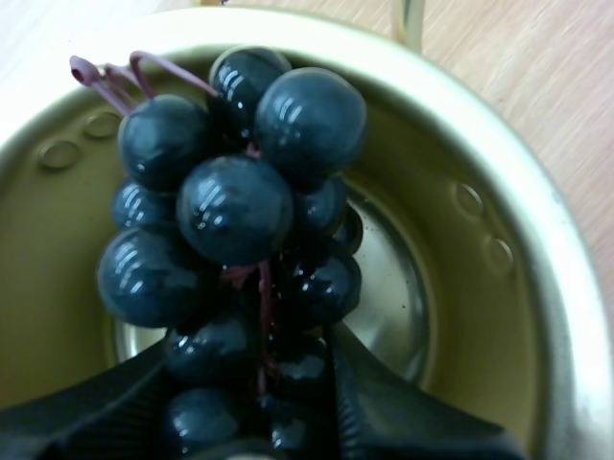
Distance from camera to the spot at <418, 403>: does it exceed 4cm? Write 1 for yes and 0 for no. 1
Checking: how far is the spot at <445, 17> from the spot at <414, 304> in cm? Approximately 11cm.
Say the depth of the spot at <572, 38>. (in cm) About 14cm.
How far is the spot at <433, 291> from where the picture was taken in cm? The depth is 14cm.
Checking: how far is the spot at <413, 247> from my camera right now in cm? It's 14cm away.
